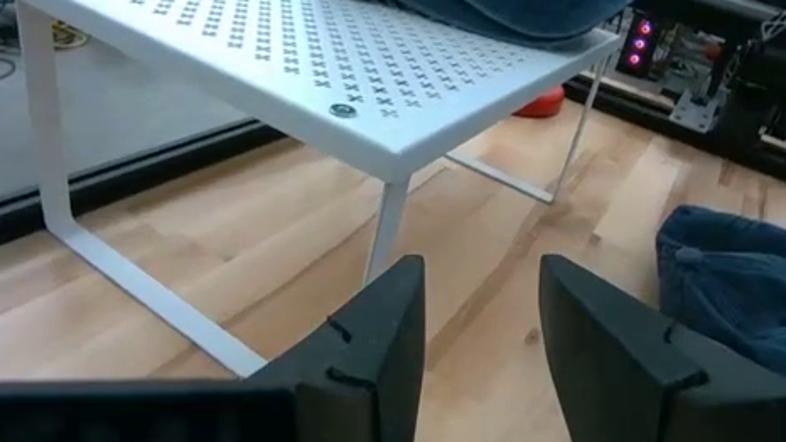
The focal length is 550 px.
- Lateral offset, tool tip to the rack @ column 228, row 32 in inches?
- 3.8 inches to the left
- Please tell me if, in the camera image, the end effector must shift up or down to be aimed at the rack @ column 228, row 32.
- Up
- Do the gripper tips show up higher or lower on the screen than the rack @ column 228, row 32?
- Lower
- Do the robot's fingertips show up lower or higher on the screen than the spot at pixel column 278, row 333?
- Higher
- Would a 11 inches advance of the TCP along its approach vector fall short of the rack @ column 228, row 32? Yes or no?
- No
